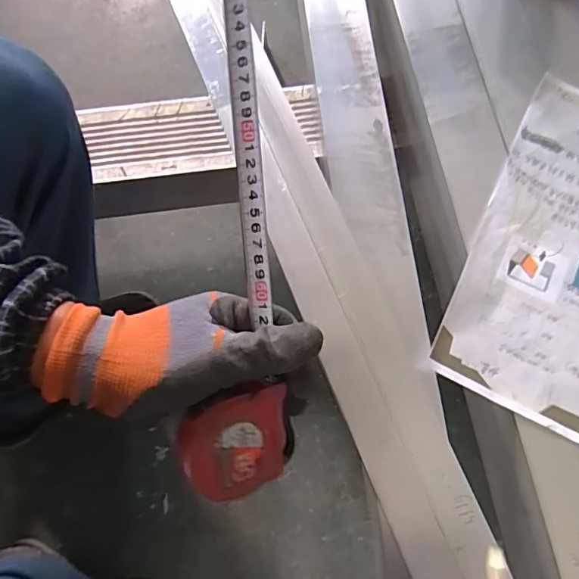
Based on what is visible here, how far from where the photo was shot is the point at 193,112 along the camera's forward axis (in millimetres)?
603

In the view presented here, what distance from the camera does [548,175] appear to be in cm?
43.2

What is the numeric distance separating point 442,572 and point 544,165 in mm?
337

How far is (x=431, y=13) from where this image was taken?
474 millimetres

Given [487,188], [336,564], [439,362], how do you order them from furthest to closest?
[336,564], [487,188], [439,362]

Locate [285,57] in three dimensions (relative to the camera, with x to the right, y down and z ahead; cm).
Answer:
(-0.5, -39.7, 84.1)

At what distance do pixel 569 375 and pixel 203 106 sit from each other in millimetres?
475

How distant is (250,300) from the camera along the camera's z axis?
1.082ft

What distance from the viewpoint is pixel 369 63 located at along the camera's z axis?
0.465m

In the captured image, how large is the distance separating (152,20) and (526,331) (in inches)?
32.40

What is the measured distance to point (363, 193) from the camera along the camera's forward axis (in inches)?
17.01

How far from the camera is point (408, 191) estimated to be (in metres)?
0.680

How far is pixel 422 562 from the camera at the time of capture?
0.381 meters

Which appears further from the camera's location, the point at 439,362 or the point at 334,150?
the point at 334,150

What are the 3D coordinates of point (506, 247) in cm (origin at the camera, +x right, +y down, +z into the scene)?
(18.2, -3.6, 41.6)

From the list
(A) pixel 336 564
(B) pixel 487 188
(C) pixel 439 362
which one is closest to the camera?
(C) pixel 439 362

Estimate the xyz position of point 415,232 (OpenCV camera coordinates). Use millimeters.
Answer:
(189, -87, 748)

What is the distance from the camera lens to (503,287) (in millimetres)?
408

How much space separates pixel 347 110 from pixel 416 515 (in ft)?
1.119

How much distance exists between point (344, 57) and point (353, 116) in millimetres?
65

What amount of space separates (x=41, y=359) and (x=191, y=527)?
1.536ft

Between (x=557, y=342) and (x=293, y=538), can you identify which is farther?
(x=293, y=538)

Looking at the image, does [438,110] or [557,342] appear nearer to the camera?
[557,342]
